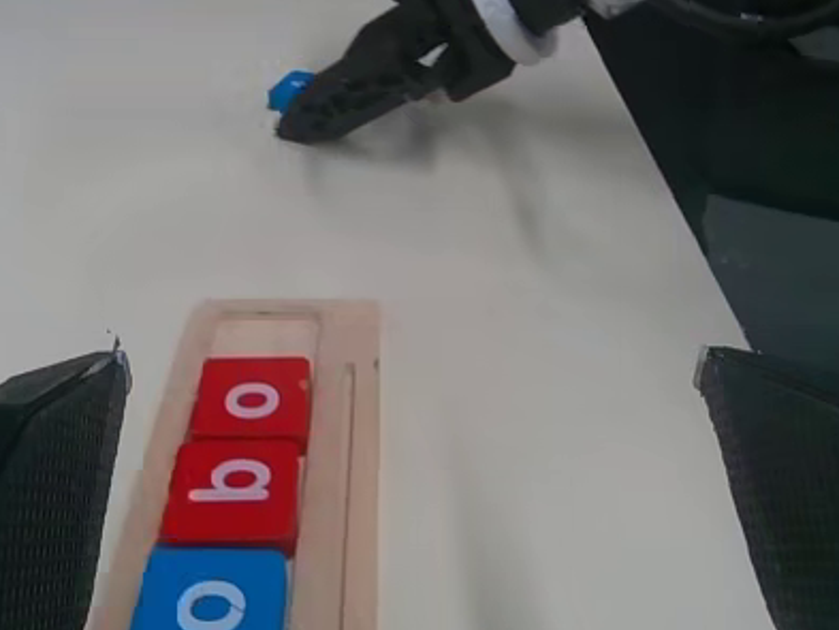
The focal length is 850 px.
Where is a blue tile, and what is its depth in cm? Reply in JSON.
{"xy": [208, 620], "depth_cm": 17.2}
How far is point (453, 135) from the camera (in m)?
0.38
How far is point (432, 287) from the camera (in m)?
0.28
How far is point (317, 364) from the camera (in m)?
0.25
